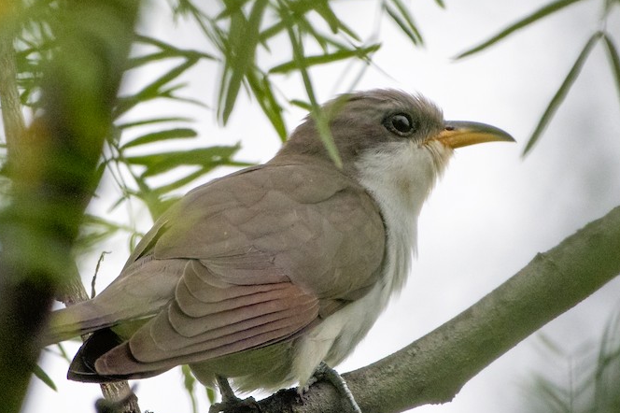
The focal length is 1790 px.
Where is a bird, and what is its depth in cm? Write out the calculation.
Location: (277, 254)
Endpoints: (76, 380), (487, 124)
Apparent size = √((487 - 76)² + (380 - 124)²) = 484 px
True size ≈ 19.4 cm
Distance = focal length · true size / apparent size = 1790 · 19.4 / 484 = 71.7 cm
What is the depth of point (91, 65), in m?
0.35
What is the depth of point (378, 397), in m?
0.61
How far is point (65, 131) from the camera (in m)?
0.35
